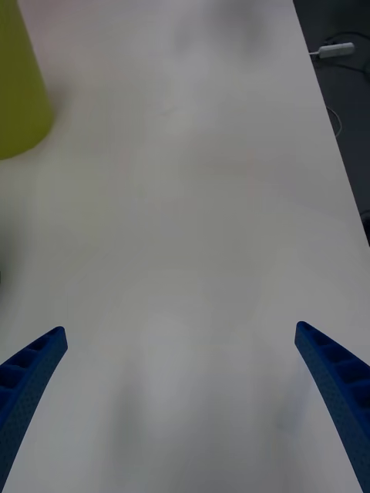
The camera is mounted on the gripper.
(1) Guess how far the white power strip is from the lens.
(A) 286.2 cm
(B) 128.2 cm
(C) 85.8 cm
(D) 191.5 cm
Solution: D
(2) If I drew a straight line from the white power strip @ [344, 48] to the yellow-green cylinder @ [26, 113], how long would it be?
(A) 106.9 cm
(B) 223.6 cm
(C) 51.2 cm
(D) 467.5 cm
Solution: B
